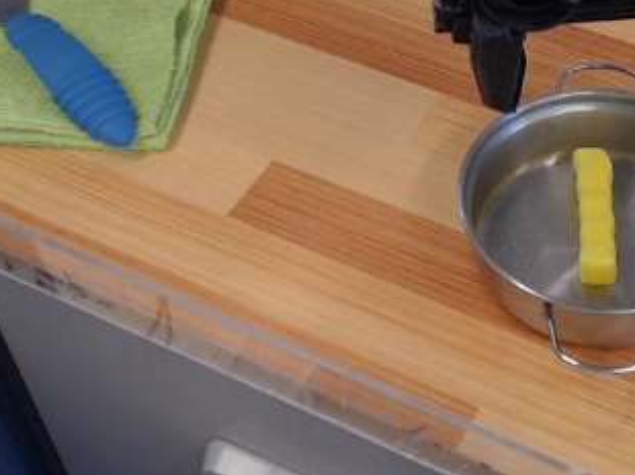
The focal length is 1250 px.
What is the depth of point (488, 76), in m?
0.369
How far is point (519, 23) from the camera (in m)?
0.354
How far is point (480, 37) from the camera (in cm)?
35.1
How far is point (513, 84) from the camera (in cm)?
37.6
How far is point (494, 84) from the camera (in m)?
0.374
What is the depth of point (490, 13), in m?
0.351
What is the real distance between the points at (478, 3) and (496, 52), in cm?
1.6
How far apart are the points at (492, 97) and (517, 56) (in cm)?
2.4
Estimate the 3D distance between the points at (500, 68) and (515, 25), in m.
0.017
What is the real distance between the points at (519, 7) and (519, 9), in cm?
0.1
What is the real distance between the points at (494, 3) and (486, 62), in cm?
1.9
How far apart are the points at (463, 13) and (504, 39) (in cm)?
1.4
